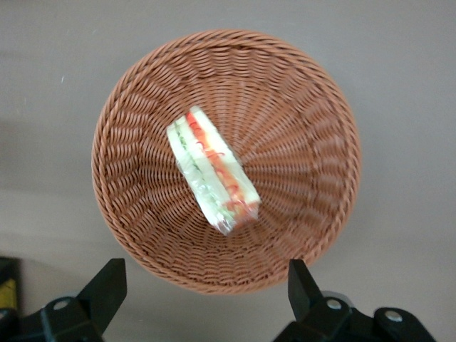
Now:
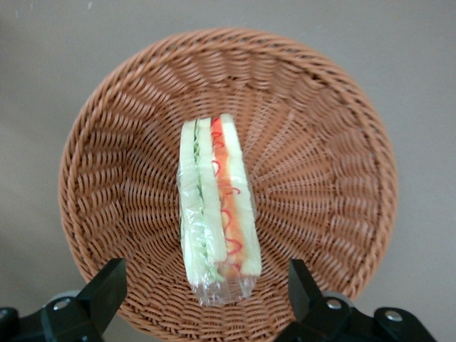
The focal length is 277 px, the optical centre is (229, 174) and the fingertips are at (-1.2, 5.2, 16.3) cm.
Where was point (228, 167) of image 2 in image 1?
[209, 141]
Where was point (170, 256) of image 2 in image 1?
[206, 232]
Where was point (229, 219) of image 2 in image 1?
[222, 174]
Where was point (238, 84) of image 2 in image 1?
[191, 80]
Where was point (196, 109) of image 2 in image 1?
[171, 114]
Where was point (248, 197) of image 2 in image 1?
[231, 154]
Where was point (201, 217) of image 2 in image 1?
[203, 182]
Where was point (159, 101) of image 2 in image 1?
[142, 122]
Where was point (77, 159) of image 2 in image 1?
[105, 189]
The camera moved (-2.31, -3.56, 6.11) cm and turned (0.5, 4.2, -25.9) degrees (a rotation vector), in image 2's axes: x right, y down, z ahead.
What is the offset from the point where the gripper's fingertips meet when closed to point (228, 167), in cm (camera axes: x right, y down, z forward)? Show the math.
Match in image 1: (209, 141)
Lens distortion: small
Corrected for the turn = (209, 141) rotated by (-0.5, -4.2, 25.9) degrees = (205, 133)
Disparity in y = 133 − 167 = -34 px
Pixels from centre = 133 − 174 = -41 px
Depth = (focal length × move down − pixels from centre × move ahead) / disparity = (277 × (-3.56) − (-41) × 6.11) / (-34) = (-986.12 − (-250.51)) / (-34) = -735.61 / (-34) = 21.6 cm
Right of the camera = (x − centre x) × depth / focal length = (228 − 229) × 21.6 / 277 = -0.1 cm
Down from the camera = (y − centre y) × depth / focal length = (167 − 174) × 21.6 / 277 = -0.5 cm
Offset = (right, down, depth) − fingertips = (-0.1, -0.5, 21.6) − (-1.2, 5.2, 16.3) = (1.1, -5.7, 5.3) cm
If I closed now, would that point be between the fingertips? no
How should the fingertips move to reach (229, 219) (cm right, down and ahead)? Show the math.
Match in image 1: (222, 174)
Lens distortion: small
Corrected for the turn = (222, 174) rotated by (-0.5, -4.2, 25.9) degrees = (202, 169)
Disparity in y = 169 − 219 = -50 px
Pixels from centre = 169 − 174 = -5 px
Depth = (focal length × move down − pixels from centre × move ahead) / disparity = (277 × (-3.56) − (-5) × 6.11) / (-50) = (-986.12 − (-30.55)) / (-50) = -955.57 / (-50) = 19.1 cm
Right of the camera = (x − centre x) × depth / focal length = (229 − 229) × 19.1 / 277 = 0.0 cm
Down from the camera = (y − centre y) × depth / focal length = (219 − 174) × 19.1 / 277 = 3.1 cm
Offset = (right, down, depth) − fingertips = (0.0, 3.1, 19.1) − (-1.2, 5.2, 16.3) = (1.2, -2.1, 2.8) cm
If I closed now, would that point be between the fingertips? no
